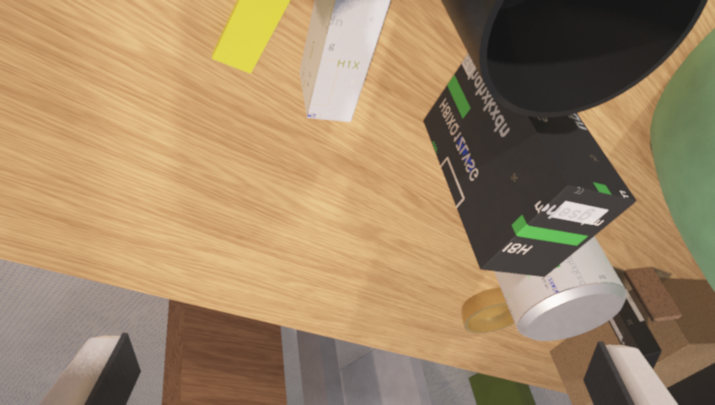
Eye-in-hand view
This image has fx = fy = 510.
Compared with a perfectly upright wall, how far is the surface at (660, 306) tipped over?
0°.
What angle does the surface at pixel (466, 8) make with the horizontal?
90°.
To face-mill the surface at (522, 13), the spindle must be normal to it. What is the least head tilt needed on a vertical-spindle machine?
89°.
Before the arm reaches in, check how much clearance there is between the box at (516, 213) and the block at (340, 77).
6.4 cm.
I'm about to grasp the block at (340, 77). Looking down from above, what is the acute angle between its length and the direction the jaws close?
75°.
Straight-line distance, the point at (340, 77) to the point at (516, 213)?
10.5 cm.
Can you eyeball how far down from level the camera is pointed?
39°.
